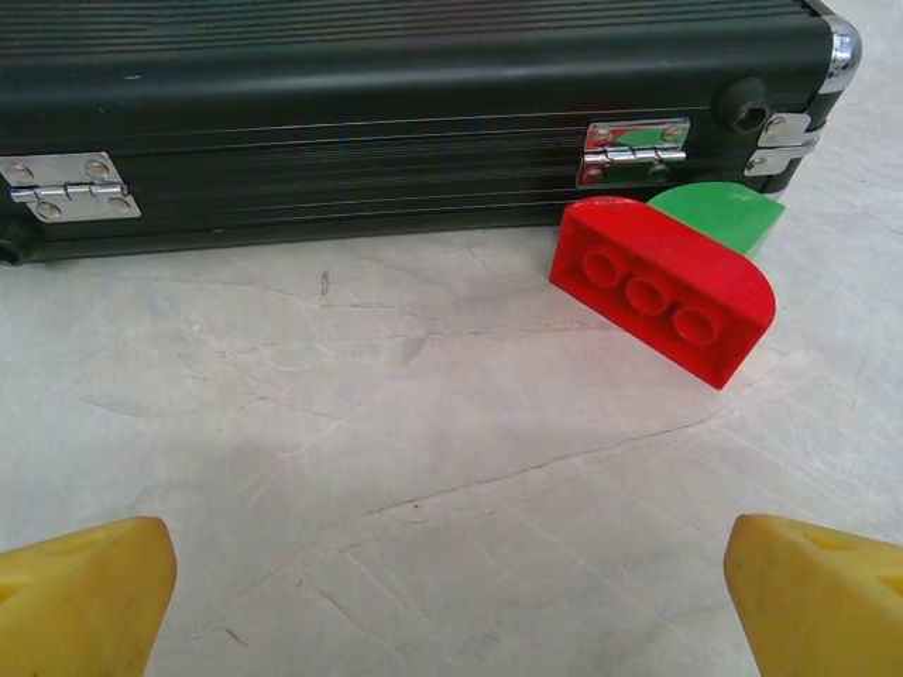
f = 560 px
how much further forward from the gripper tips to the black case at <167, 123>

About 9.2 cm.

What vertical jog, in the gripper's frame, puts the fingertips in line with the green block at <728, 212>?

Up: 3.5 cm.

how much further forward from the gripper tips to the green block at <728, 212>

About 9.4 cm.

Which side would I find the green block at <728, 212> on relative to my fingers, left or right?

Right.

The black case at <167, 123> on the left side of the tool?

Yes.

